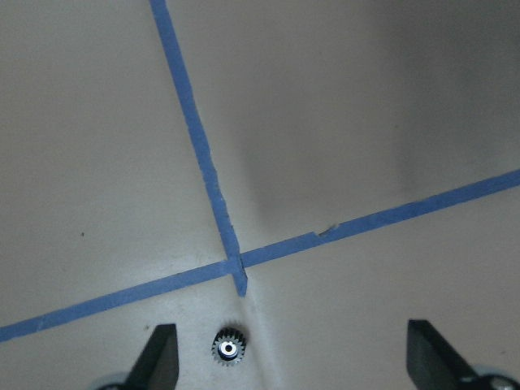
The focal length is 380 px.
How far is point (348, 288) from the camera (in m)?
0.249
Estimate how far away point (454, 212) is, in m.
0.244
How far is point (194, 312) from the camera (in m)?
0.253
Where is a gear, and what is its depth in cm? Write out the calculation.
Pixel: (228, 348)
Opposite edges: (224, 365), (233, 328)
Size in the image = √((233 − 224)² + (365 − 328)²) = 38 px
Actual size ≈ 2.7 cm
Distance from the camera = focal length × actual size / size in the image = 380 × 2.7 / 38 = 27.0 cm
